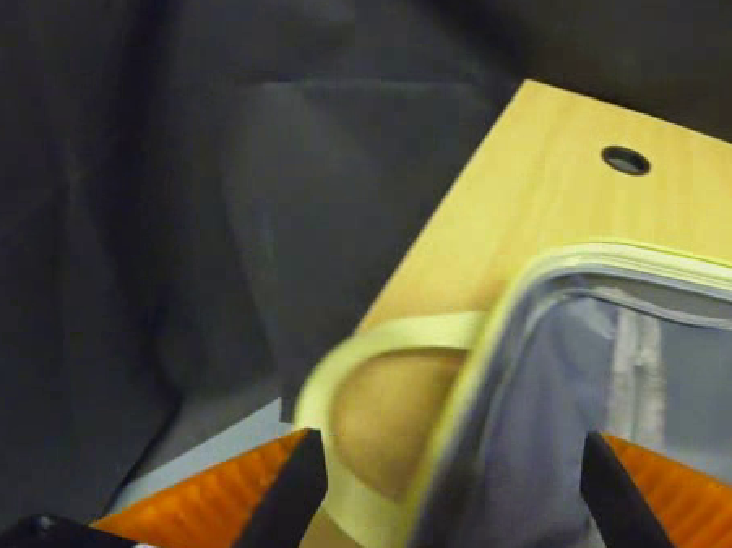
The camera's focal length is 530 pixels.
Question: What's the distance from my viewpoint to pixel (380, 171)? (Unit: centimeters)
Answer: 72.4 centimeters

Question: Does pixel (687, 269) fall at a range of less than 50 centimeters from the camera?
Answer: yes

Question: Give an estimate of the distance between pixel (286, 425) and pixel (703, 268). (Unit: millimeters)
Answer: 823 millimeters

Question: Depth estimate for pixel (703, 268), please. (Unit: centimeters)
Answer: 29.1 centimeters

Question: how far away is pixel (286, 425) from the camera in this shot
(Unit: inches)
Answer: 37.2 inches

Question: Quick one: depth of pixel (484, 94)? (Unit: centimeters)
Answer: 65.2 centimeters

